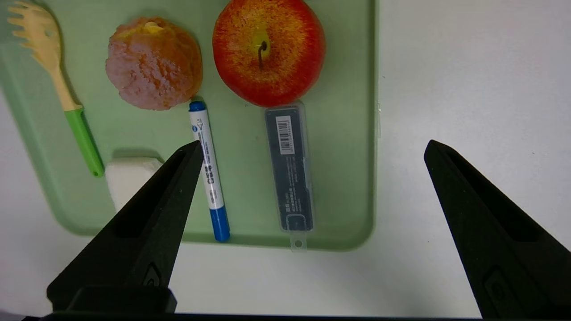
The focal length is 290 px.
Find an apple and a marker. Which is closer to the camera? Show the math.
Apple: pixel (268, 38), depth ≈ 18.3 cm
Marker: pixel (199, 114), depth ≈ 26.5 cm
Compare the depths: 18.3 < 26.5
Closer to the camera: apple
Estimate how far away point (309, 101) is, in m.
0.26
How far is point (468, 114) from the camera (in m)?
0.24
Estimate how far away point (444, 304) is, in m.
0.30
